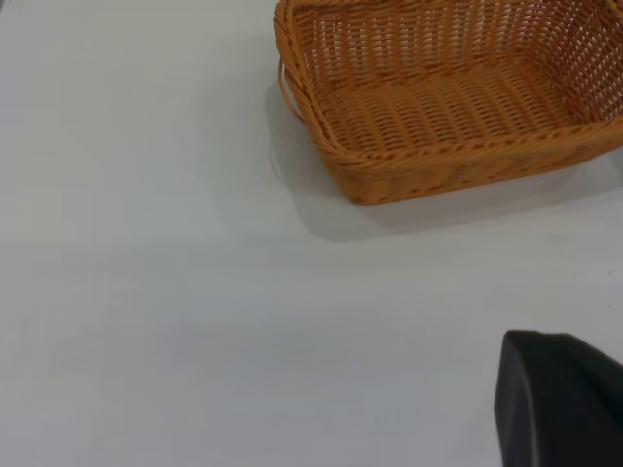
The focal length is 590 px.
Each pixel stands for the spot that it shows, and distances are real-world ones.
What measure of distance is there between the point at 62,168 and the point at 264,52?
22.4cm

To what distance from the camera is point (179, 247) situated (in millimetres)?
472

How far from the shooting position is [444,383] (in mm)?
414

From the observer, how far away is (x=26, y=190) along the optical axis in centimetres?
50.1

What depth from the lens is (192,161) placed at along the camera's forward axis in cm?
52.0

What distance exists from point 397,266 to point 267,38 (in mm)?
291

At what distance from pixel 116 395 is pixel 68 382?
0.035 m

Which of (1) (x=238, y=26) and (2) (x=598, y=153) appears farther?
(1) (x=238, y=26)

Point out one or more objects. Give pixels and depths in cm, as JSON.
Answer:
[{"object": "brown basket", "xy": [457, 97], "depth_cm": 55.9}, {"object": "pale tabletop", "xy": [147, 272], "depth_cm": 45.9}]

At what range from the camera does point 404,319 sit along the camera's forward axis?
1.444 ft

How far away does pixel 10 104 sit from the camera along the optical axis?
0.555 metres

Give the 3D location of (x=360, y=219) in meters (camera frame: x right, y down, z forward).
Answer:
(0.035, -0.017, 0.489)

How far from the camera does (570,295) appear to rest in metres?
0.453

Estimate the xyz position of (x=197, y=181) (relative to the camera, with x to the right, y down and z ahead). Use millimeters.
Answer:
(-103, -50, 508)

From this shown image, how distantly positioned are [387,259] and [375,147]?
11.1 cm

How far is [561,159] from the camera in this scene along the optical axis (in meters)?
0.464
